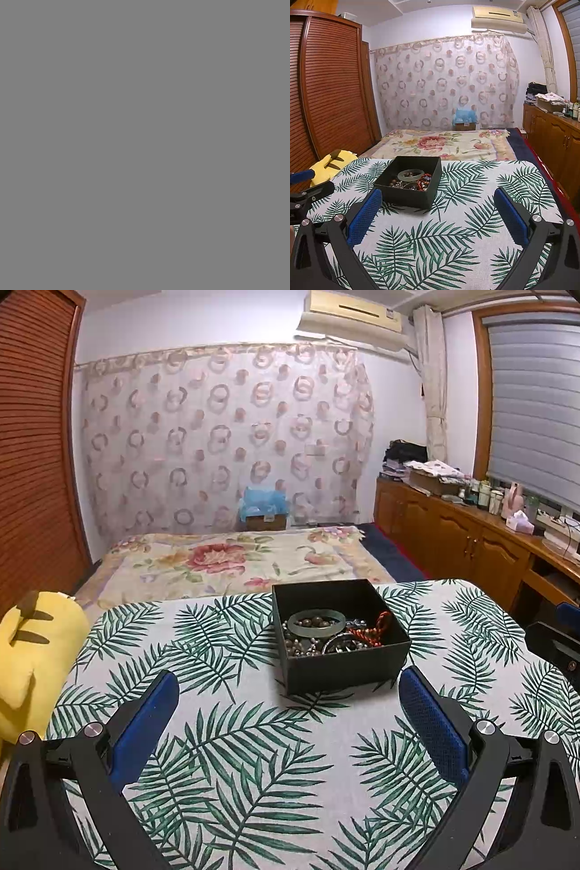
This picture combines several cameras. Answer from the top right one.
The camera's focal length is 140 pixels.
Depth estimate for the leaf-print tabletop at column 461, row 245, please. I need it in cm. 18.1 cm
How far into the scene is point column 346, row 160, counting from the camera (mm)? 696 mm
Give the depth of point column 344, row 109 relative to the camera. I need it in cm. 98.0 cm
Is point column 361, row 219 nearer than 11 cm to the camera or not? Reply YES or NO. YES
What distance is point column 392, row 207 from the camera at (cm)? 27.7 cm
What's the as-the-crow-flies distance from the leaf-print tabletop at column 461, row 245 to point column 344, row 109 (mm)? 1256 mm
